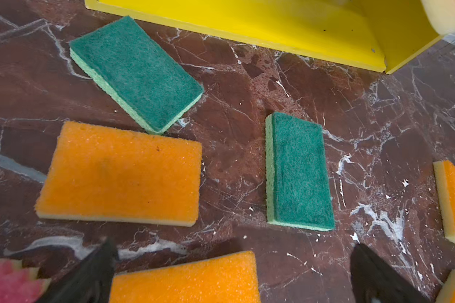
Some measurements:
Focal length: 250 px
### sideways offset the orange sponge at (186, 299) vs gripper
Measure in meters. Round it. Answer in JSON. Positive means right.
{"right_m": -0.03}

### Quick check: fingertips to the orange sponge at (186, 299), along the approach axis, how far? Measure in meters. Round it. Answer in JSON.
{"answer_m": 0.05}

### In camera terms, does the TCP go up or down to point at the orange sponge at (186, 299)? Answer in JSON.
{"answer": "down"}

